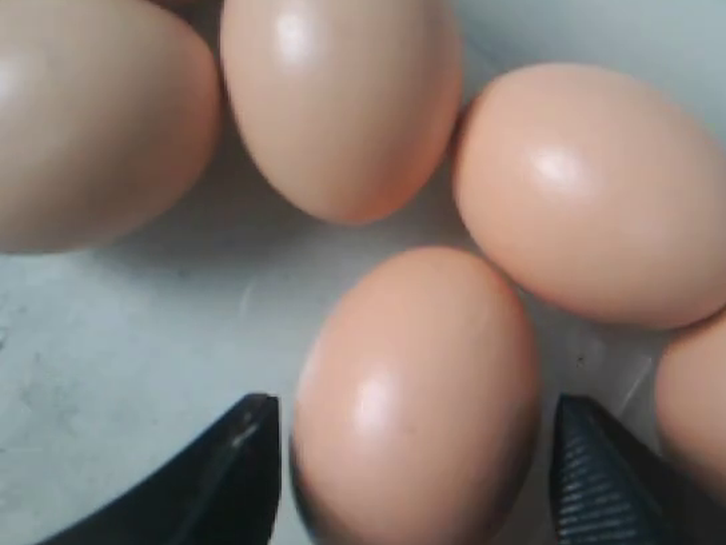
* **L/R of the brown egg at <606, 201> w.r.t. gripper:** Right.
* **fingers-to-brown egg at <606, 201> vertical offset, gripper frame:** Up by 0.045 metres.
